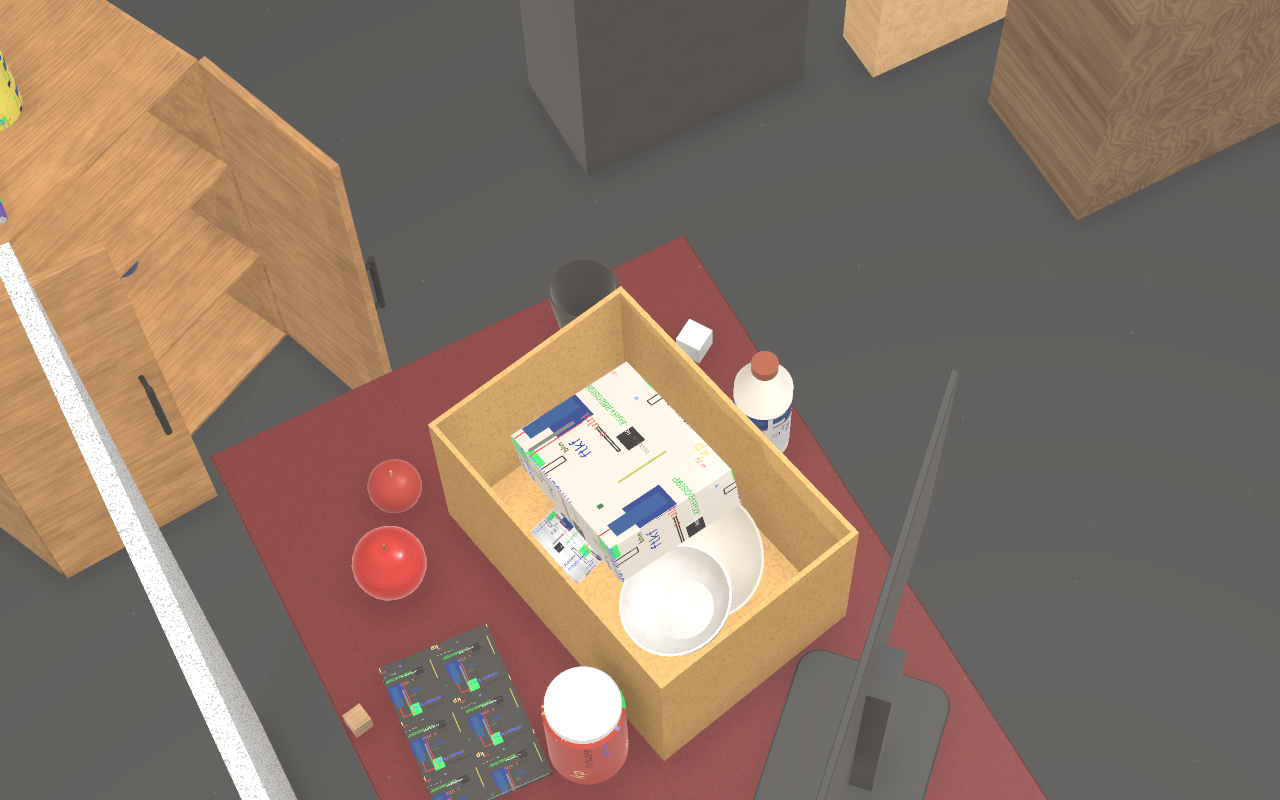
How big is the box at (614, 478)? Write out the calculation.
Physical size ≈ 15.8 cm
Edge pixels: (568, 519), (682, 420)
Size in the image = √((682 - 568)² + (519 - 420)²) = 151 px
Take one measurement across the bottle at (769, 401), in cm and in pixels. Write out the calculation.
Physical size ≈ 6.3 cm
Edge pixels: (751, 420), (792, 380)
Size in the image = √((792 - 751)² + (420 - 380)²) = 57 px
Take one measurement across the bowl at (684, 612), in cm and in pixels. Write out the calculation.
Physical size ≈ 10.7 cm
Edge pixels: (651, 563), (705, 644)
Size in the image = √((705 - 651)² + (644 - 563)²) = 97 px
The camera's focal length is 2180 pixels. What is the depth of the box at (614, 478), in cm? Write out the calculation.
Depth = focal length × physical size / size in the image = 2180 × 15.8 / 151 = 228.1 cm
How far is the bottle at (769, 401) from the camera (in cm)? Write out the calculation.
Depth = focal length × physical size / size in the image = 2180 × 6.3 / 57 = 240.9 cm
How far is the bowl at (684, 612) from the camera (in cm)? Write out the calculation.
Depth = focal length × physical size / size in the image = 2180 × 10.7 / 97 = 240.5 cm
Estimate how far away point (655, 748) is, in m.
2.319
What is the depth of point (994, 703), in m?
3.189
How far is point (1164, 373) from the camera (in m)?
3.438
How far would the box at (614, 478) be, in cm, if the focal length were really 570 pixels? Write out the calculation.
Depth = focal length × physical size / size in the image = 570 × 15.8 / 151 = 59.6 cm
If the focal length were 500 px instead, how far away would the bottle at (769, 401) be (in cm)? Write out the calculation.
Depth = focal length × physical size / size in the image = 500 × 6.3 / 57 = 55.3 cm
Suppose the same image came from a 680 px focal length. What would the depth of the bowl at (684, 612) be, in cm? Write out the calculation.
Depth = focal length × physical size / size in the image = 680 × 10.7 / 97 = 75.0 cm
